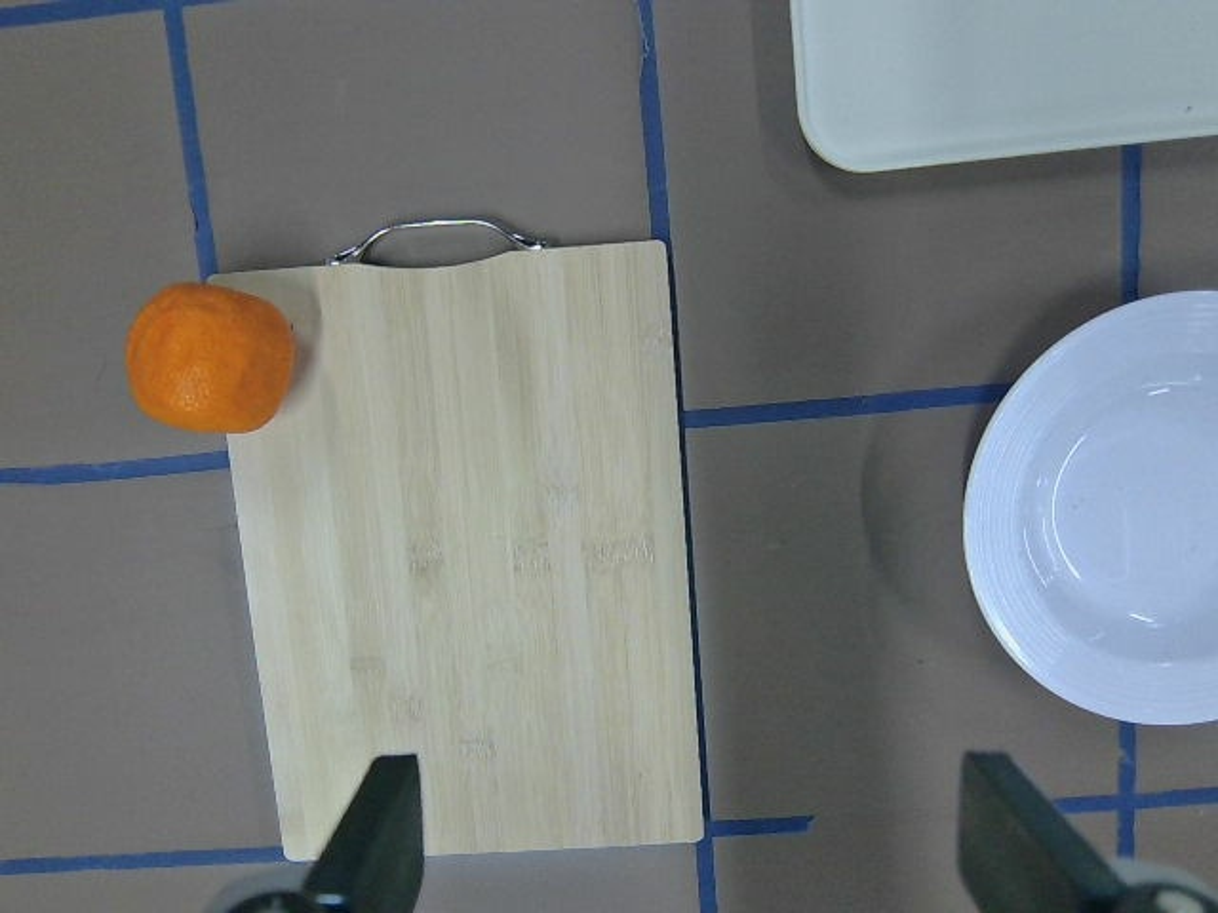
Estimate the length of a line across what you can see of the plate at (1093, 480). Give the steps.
Actual size ≈ 20.1 cm
Opposite edges: (1090, 322), (1090, 710)
Apparent size = 710 - 322 = 388 px
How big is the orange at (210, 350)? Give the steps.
Actual size ≈ 6.7 cm
Opposite edges: (197, 429), (221, 287)
Apparent size = √((221 - 197)² + (429 - 287)²) = 144 px
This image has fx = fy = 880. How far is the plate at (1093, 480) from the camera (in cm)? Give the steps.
Distance from the camera = focal length × actual size / apparent size = 880 × 20.1 / 388 = 45.6 cm
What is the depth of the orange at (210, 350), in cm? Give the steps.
Distance from the camera = focal length × actual size / apparent size = 880 × 6.7 / 144 = 40.9 cm
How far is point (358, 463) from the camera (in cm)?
47.4
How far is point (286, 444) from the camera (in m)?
0.474
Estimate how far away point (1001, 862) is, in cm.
13.0
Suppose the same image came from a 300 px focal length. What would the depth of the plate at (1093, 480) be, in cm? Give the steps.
Distance from the camera = focal length × actual size / apparent size = 300 × 20.1 / 388 = 15.5 cm
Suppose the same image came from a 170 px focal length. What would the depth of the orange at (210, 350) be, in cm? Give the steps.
Distance from the camera = focal length × actual size / apparent size = 170 × 6.7 / 144 = 7.9 cm
